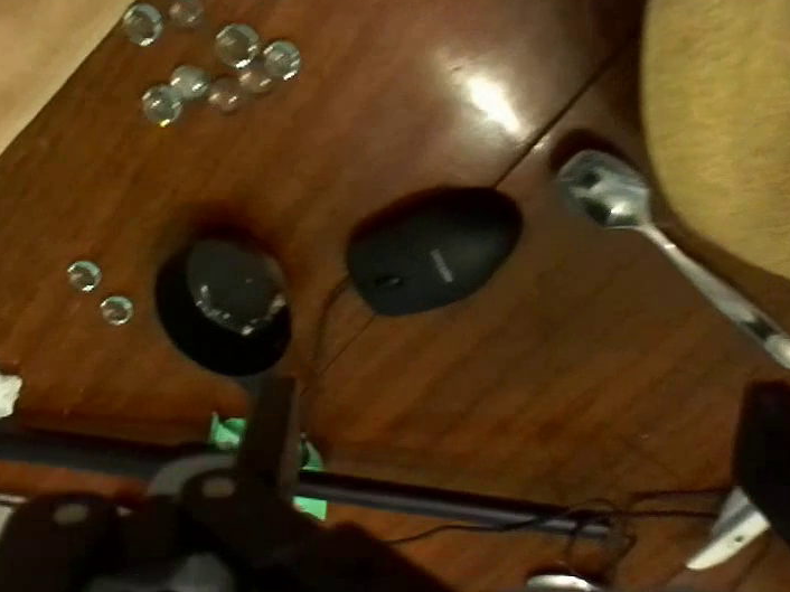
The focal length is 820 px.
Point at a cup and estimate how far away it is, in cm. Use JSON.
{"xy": [226, 345], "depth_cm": 52.0}
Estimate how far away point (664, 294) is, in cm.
50.4
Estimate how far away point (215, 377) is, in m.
0.551
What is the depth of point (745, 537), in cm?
56.3
